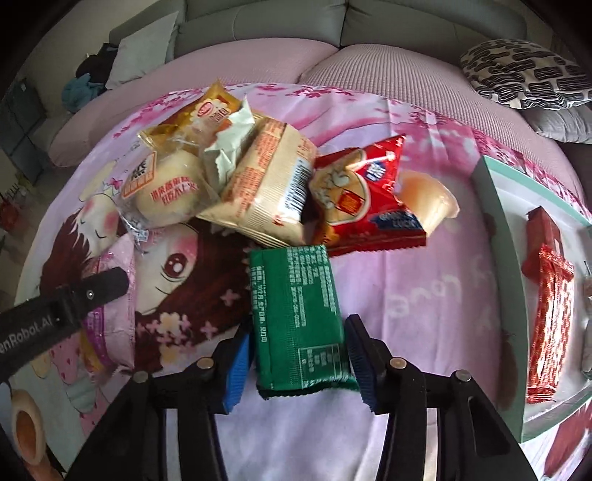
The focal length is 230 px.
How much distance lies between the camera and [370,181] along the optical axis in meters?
0.105

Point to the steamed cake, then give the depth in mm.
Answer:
(167,196), 115 mm

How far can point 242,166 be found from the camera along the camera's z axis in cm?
11.0

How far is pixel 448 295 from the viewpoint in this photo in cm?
12.2

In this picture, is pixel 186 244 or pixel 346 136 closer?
pixel 186 244

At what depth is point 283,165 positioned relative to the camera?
12.2cm

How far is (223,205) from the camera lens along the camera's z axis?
0.341 feet

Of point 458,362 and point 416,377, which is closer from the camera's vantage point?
point 416,377

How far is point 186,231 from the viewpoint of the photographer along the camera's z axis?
0.155 metres

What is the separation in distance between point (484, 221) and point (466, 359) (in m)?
0.116

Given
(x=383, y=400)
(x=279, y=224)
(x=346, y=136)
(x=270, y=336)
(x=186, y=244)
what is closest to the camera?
(x=383, y=400)

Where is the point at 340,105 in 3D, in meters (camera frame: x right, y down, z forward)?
(0.047, -0.182, 0.218)

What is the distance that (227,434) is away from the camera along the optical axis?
96mm

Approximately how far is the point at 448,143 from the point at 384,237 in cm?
19.2

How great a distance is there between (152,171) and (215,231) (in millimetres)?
63

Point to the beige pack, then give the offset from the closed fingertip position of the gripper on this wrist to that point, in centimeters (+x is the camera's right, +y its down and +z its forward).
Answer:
(266, 189), offset (-1.9, -7.4, -1.5)

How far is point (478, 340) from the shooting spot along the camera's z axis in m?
0.107

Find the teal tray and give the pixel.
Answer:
[500,229]

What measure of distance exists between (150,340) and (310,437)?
115 mm

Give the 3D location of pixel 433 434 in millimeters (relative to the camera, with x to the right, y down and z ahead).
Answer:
(78, 102, 87)
